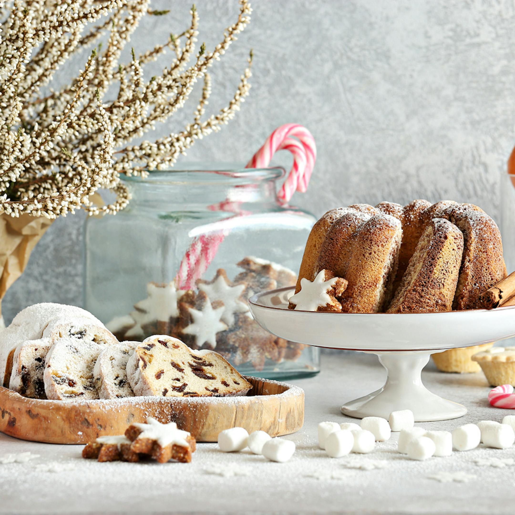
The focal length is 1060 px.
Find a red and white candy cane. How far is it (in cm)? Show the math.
Location: (285, 194)
Edges: (176, 284), (309, 133)
Span in the image = sqrt((309 - 176)**2 + (284 - 133)**2) = 201 px
Real span ~ 19.3 cm
Depth = focal length * real span / span in the image = 1060 * 19.3 / 201 = 101.8 cm
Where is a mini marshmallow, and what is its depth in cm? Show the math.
Location: (278, 449)
Edges: (262, 450), (294, 449)
Span in the image = sqrt((294 - 262)**2 + (450 - 449)**2) = 32 px
Real span ~ 2.2 cm
Depth = focal length * real span / span in the image = 1060 * 2.2 / 32 = 72.9 cm
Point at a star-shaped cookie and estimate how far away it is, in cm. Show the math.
Location: (320, 293)
Edges: (289, 306), (348, 282)
Span in the image = sqrt((348 - 289)**2 + (306 - 282)**2) = 64 px
Real span ~ 4.8 cm
Depth = focal length * real span / span in the image = 1060 * 4.8 / 64 = 79.5 cm
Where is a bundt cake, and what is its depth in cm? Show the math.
Location: (407, 255)
Edges: (305, 254), (502, 258)
Span in the image = sqrt((502 - 305)**2 + (258 - 254)**2) = 197 px
Real span ~ 15.1 cm
Depth = focal length * real span / span in the image = 1060 * 15.1 / 197 = 81.2 cm
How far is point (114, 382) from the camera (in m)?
0.78
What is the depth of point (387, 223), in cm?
80.5
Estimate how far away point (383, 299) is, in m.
0.81
